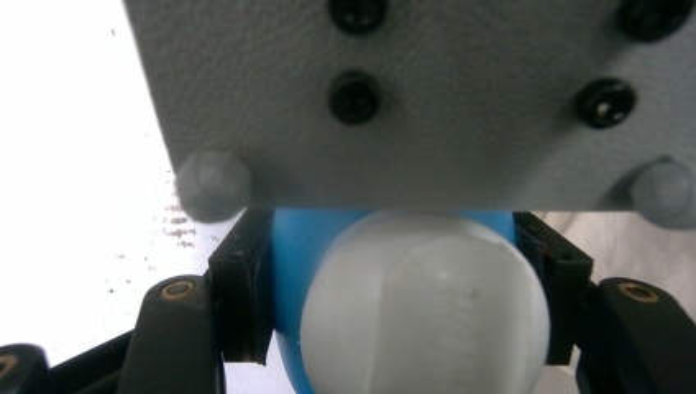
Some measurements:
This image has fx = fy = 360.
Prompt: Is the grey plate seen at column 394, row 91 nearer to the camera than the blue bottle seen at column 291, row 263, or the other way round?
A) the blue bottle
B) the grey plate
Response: B

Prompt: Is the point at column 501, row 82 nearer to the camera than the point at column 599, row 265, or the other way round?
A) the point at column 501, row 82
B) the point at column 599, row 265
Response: A

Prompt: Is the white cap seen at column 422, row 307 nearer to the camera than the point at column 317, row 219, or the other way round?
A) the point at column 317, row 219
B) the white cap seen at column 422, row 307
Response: B

